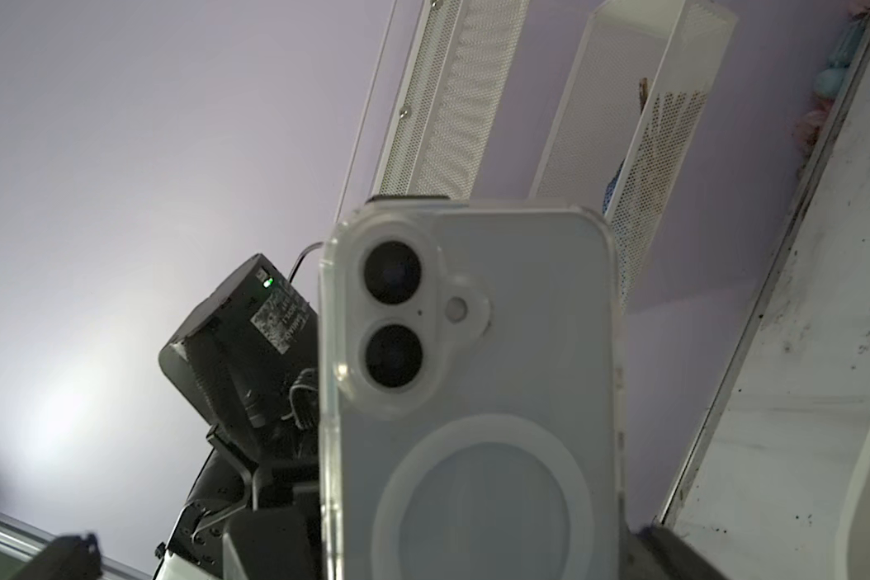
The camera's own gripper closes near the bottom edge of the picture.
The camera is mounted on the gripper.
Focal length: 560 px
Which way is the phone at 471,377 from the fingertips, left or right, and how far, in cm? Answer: 1.9 to the right
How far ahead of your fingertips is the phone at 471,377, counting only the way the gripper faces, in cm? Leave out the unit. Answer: 1.1
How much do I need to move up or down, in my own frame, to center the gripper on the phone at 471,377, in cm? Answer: 2.8 up
